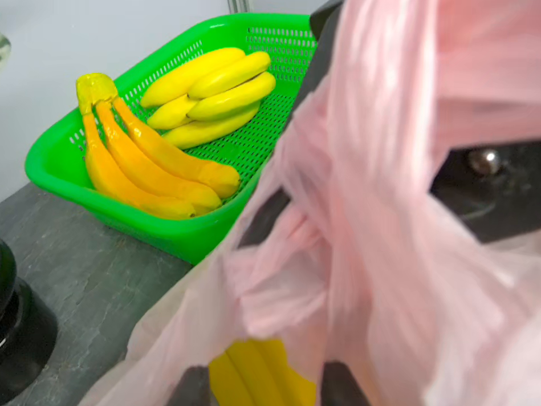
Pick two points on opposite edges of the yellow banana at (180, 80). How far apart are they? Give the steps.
Physical size ≈ 14.2 cm
Edges: (140, 102), (239, 49)
Size in pixels = √((239 − 140)² + (102 − 49)²) = 112 px
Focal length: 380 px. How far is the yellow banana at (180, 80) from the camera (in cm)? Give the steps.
Depth = focal length × physical size ÷ size in pixels = 380 × 14.2 ÷ 112 = 48.2 cm
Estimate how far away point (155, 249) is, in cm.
39.5
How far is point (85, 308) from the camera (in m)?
0.357
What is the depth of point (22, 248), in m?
0.429
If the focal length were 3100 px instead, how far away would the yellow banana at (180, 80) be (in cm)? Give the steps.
Depth = focal length × physical size ÷ size in pixels = 3100 × 14.2 ÷ 112 = 393.0 cm
